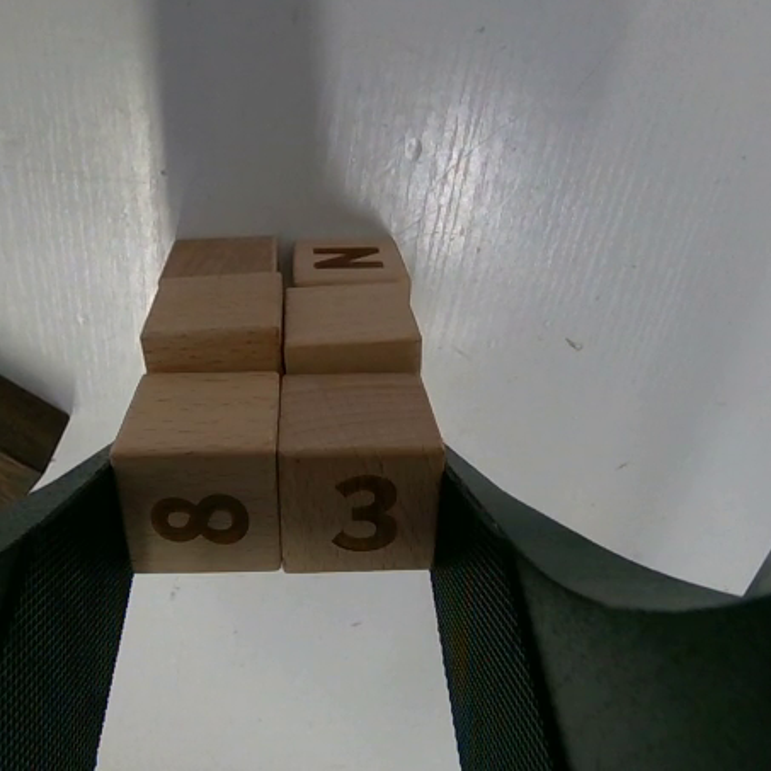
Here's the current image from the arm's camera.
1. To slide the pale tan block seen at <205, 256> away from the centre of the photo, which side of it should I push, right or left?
right
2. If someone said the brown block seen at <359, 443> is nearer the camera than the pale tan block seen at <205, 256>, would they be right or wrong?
right
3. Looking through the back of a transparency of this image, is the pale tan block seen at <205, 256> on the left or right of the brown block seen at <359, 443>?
right
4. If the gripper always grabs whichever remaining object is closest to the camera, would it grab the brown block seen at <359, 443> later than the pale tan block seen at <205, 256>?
no
